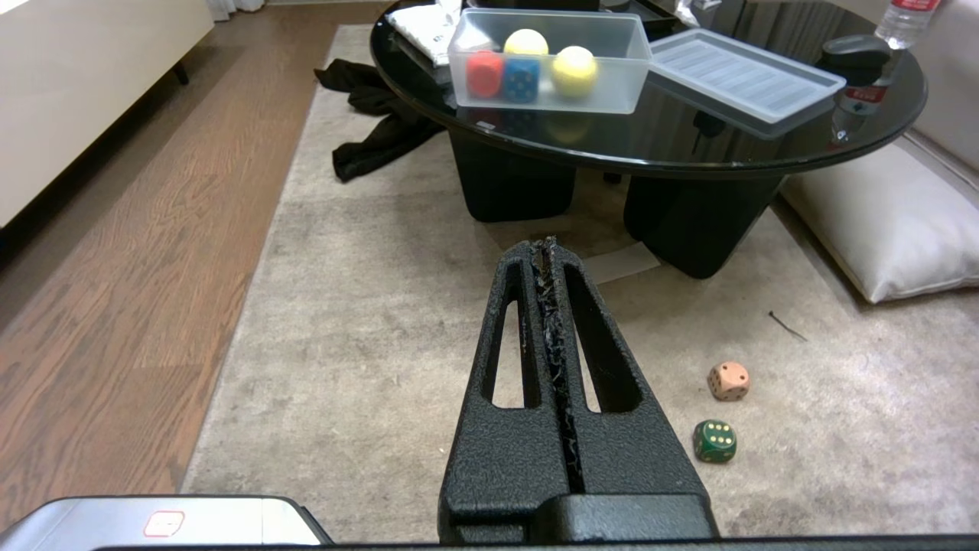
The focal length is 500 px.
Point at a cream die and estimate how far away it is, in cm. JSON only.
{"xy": [727, 379], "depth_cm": 79.7}
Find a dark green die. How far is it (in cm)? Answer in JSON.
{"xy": [715, 440], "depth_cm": 71.6}
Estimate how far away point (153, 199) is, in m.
1.218
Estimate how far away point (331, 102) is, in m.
1.579
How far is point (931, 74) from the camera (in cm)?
110.6
